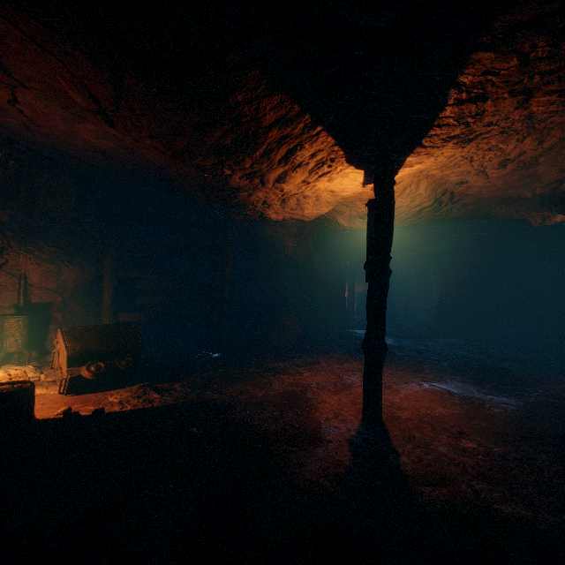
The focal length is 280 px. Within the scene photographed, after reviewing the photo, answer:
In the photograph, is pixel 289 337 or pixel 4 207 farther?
pixel 289 337

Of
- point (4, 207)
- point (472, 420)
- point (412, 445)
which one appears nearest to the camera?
point (412, 445)

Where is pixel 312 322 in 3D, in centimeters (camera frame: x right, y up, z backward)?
(142, -187, -1313)

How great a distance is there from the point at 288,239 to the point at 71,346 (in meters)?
7.34

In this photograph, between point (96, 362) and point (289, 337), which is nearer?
point (96, 362)

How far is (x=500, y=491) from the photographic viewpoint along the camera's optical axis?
3479mm

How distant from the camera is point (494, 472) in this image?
153 inches

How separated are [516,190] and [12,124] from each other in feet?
36.8

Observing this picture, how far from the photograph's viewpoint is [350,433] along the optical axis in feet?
15.6

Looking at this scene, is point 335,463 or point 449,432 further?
point 449,432

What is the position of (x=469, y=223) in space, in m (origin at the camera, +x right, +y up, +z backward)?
(7.64, 2.40, -11.55)

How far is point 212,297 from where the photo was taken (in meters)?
9.43

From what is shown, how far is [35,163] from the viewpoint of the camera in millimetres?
6785

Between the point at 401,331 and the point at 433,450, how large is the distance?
12.3 meters

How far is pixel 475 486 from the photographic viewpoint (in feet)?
11.5

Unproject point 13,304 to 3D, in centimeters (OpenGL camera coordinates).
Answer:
(-737, -59, -774)

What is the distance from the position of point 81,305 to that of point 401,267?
20.4m

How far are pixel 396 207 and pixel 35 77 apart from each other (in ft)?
26.6

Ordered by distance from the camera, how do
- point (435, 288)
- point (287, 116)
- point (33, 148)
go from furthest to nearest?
point (435, 288) → point (33, 148) → point (287, 116)

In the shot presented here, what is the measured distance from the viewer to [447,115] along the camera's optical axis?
385 cm

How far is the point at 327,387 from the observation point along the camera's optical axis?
6746 millimetres

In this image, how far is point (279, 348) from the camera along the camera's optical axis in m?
9.78

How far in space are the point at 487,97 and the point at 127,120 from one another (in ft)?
15.1
